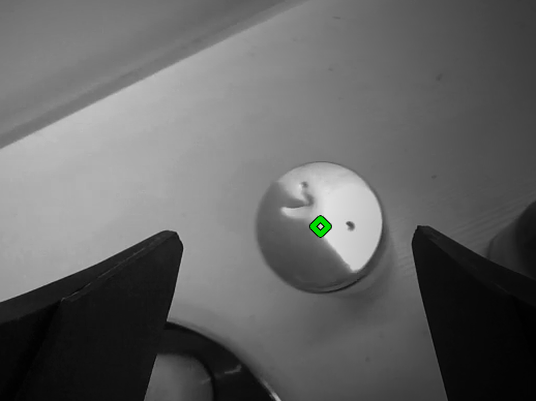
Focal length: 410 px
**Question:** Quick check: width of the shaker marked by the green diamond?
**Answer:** 5.5 centimeters

